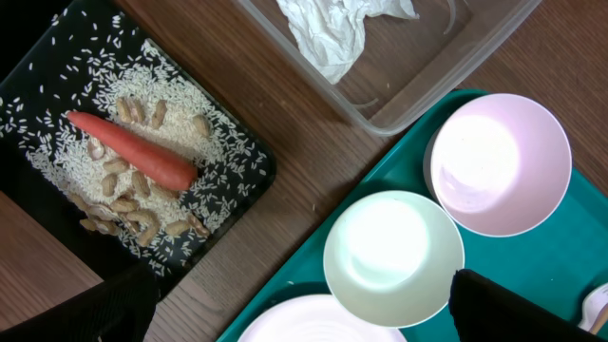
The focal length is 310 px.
To put the pink plate near [309, 318] where the teal tray near [547, 262] is, should it go right or left in the photo?
A. right B. left
Answer:
A.
The white bowl near [393, 256] is fixed in place; which horizontal direction should the teal tray near [547, 262] be shifted to reach it?
A. left B. right
Answer:
A.
Which way does the pink plate near [309, 318] have to go in the picture to reach the teal tray near [547, 262]? Up or down?
A. up B. down
Answer:
A.
